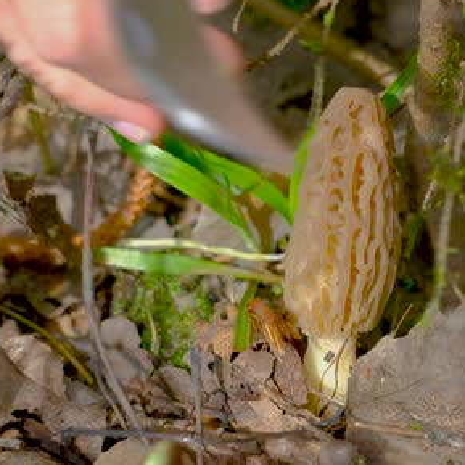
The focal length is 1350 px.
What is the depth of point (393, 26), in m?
0.50
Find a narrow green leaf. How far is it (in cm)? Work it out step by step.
Pixel: (176, 264)
Opposite edges: (95, 255), (280, 279)
Size in pixels = √((280 − 95)² + (279 − 255)²) = 187 px
Physical size ≈ 6.2 cm
Depth = focal length × physical size ÷ size in pixels = 1350 × 6.2 ÷ 187 = 44.8 cm
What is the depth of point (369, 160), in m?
0.39
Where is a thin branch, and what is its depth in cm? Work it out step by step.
Pixel: (90, 296)
Opposite edges: (90, 132), (126, 425)
Size in pixels = √((126 − 90)² + (425 − 132)²) = 295 px
Physical size ≈ 8.3 cm
Depth = focal length × physical size ÷ size in pixels = 1350 × 8.3 ÷ 295 = 38.0 cm
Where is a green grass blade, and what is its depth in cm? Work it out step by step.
Pixel: (189, 182)
Opposite edges: (113, 132), (258, 246)
Size in pixels = √((258 − 113)² + (246 − 132)²) = 184 px
Physical size ≈ 5.9 cm
Depth = focal length × physical size ÷ size in pixels = 1350 × 5.9 ÷ 184 = 43.3 cm
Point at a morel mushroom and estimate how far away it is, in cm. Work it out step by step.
Pixel: (343, 237)
Opposite edges: (327, 395), (359, 89)
Size in pixels = √((359 − 327)² + (395 − 89)²) = 308 px
Physical size ≈ 9.0 cm
Depth = focal length × physical size ÷ size in pixels = 1350 × 9.0 ÷ 308 = 39.4 cm
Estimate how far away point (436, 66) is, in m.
0.40
